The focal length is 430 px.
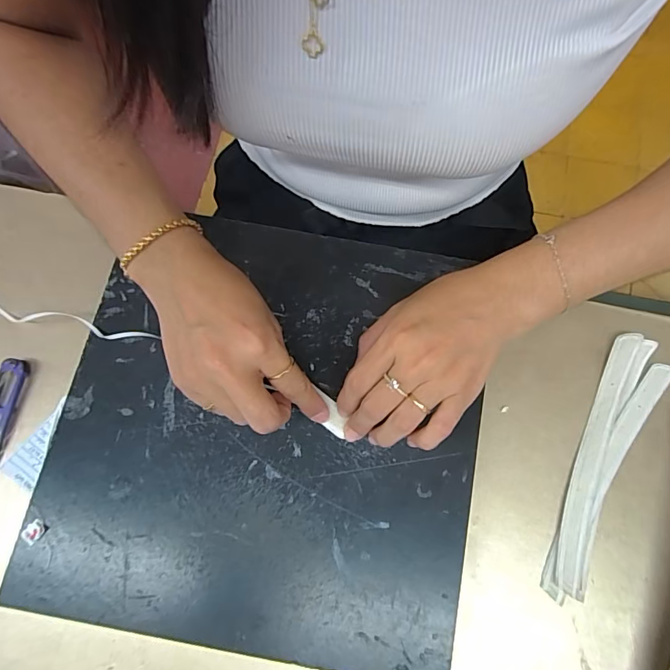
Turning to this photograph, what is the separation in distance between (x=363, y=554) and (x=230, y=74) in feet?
0.949

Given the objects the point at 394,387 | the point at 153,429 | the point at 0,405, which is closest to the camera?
the point at 394,387

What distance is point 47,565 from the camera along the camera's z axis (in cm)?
30.1

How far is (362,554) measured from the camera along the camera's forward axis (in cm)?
28.6

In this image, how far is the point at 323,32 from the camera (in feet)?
0.648

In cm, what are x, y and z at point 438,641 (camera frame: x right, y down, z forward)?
(6.8, 20.0, 26.5)

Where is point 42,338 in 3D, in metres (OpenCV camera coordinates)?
(-0.234, 0.005, 0.376)

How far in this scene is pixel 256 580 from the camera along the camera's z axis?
0.287 m

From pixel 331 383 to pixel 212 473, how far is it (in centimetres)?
10.5

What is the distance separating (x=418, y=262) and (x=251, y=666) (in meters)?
0.316

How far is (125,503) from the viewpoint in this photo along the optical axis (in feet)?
1.017

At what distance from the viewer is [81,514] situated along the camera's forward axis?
31.0 centimetres

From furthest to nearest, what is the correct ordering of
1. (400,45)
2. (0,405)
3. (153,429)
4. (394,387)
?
1. (0,405)
2. (153,429)
3. (394,387)
4. (400,45)

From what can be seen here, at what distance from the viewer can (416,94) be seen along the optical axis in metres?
0.204

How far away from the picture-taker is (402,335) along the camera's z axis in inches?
10.30

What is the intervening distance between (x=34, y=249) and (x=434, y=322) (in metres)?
0.350

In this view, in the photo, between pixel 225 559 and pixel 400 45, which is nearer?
pixel 400 45

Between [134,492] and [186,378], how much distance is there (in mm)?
105

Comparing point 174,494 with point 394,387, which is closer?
point 394,387

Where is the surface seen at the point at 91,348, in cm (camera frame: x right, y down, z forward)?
(-18.2, 1.2, 34.7)

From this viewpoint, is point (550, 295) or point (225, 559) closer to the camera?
point (550, 295)

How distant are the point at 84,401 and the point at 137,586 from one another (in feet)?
0.444

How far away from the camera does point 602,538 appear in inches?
11.51
